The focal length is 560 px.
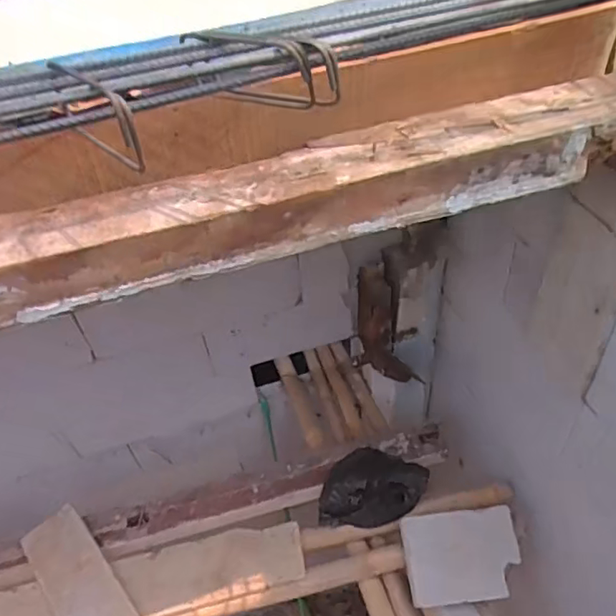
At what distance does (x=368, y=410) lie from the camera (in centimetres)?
184.7

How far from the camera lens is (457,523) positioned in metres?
1.362

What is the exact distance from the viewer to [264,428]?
73.39 inches

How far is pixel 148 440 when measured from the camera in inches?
70.43

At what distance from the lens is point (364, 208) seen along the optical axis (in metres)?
0.651

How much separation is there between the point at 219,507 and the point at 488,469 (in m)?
0.775

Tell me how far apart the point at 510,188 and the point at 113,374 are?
128.2 cm

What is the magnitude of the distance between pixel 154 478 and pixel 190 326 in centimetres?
58.8

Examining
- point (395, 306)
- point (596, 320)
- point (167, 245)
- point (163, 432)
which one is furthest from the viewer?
point (163, 432)

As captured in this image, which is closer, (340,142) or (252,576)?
(340,142)

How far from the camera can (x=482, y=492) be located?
149.5 cm

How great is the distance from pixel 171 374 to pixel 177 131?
46.06 inches

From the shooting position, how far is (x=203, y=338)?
1650 mm

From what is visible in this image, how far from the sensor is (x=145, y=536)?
1486 millimetres

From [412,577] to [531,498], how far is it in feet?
1.306

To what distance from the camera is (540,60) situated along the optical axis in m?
0.723

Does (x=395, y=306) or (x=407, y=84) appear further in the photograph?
(x=395, y=306)

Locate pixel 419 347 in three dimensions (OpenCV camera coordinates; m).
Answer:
(0.339, 0.121, 1.689)

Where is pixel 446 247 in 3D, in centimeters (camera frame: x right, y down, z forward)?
(36.2, -15.8, 144.9)

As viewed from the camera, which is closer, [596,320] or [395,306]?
[596,320]

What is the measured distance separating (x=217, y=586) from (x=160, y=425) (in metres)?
0.580

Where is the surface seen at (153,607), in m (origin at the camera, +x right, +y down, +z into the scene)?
(-0.374, 0.725, 1.345)

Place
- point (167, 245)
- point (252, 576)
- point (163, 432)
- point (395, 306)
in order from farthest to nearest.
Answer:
point (163, 432) > point (395, 306) > point (252, 576) > point (167, 245)
